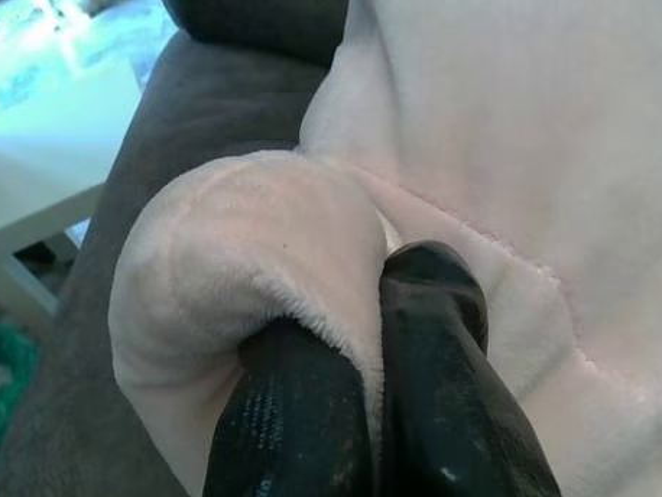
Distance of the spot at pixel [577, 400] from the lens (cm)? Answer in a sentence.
Its depth is about 9.4 cm.

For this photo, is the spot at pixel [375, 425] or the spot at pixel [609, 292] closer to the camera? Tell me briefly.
Going with the spot at pixel [375, 425].

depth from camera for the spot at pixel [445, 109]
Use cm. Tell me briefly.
Maybe 11.0 cm.

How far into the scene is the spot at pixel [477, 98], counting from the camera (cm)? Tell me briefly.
Roughly 10.9 cm.

